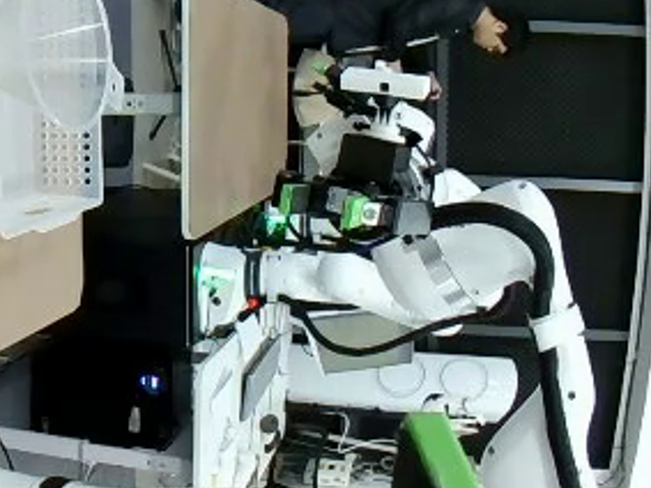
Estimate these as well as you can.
- farther from camera: pixel [21, 111] or pixel [548, 171]?
(1) pixel [548, 171]
(2) pixel [21, 111]
- 1
- hey which is further back, pixel [373, 337] or pixel [518, 1]
(1) pixel [373, 337]
(2) pixel [518, 1]
- 2
- In this picture, how far from the camera is pixel [279, 242]?
(1) 7.93 metres
(2) 5.46 metres
(3) 2.59 metres
(4) 3.76 metres
- 3
- distance pixel [224, 311] and pixel [21, 111]
(1) 1.24 metres
(2) 0.63 metres
- 1
- How far from the camera would you say pixel [224, 311] is?
(1) 1.40 metres
(2) 1.99 metres
- 2
- What's the camera's distance to pixel [619, 438]?
(1) 29.19 metres
(2) 5.16 metres
(3) 9.20 metres
(4) 16.38 metres
- 2
